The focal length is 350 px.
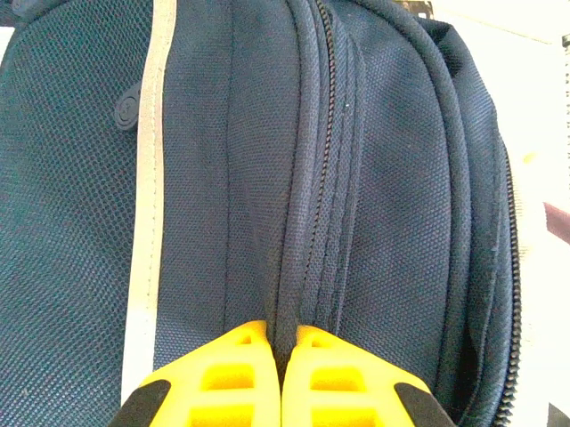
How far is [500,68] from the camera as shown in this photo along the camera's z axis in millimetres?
529

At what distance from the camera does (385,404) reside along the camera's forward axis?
0.190ft

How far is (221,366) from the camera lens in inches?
2.82

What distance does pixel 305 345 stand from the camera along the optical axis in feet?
0.26

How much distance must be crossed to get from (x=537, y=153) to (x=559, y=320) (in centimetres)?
28.9

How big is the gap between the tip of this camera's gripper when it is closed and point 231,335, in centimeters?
1.7

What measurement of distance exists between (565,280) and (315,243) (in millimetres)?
722

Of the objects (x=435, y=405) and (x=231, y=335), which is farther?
(x=231, y=335)

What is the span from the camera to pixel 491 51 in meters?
0.52

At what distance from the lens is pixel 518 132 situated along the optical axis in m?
0.55

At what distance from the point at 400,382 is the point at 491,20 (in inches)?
25.07

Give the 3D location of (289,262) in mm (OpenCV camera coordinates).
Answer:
(2, 11, 83)

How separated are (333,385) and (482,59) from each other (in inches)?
23.20

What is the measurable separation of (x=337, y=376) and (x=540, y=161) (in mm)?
668

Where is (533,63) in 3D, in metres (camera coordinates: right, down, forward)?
(0.416, -0.251, 0.568)

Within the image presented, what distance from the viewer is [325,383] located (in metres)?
0.07

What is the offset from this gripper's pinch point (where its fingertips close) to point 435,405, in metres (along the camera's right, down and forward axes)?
(0.025, -0.003, -0.036)

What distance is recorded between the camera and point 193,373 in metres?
0.07

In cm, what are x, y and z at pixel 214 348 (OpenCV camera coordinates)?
(-1.4, 2.9, 7.6)

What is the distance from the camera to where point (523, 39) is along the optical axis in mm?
558
